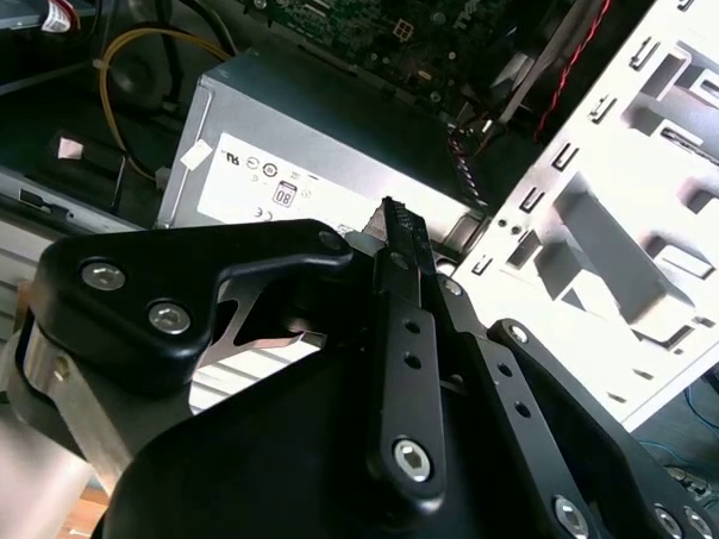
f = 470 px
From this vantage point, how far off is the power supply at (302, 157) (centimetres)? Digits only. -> 20.8
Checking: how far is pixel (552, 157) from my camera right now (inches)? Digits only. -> 7.4
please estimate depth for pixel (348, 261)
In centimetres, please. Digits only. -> 11.4
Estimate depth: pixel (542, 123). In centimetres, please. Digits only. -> 19.2
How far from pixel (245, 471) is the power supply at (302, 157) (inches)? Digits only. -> 6.5
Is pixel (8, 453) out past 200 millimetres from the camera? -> Yes.
